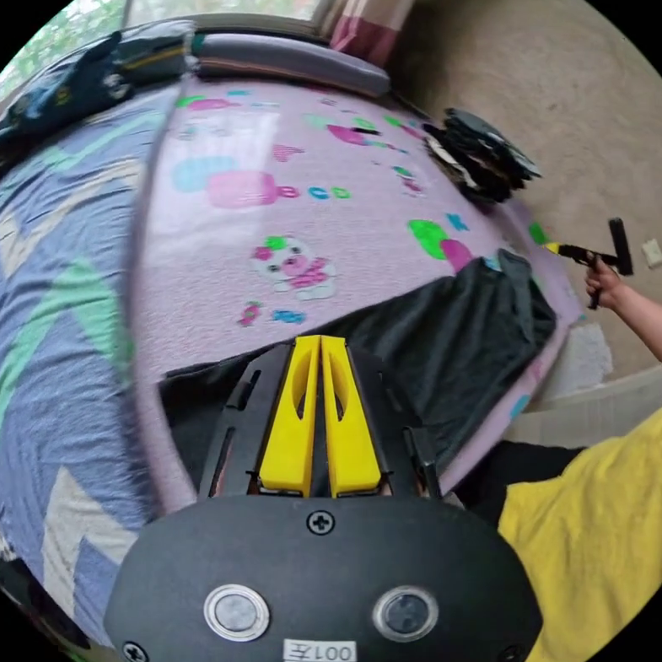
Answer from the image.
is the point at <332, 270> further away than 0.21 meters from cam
Yes
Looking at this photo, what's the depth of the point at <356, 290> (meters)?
0.446 meters
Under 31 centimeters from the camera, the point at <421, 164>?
No
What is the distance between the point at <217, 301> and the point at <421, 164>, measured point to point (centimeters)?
90.2 centimeters
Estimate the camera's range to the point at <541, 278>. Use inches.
32.8 inches
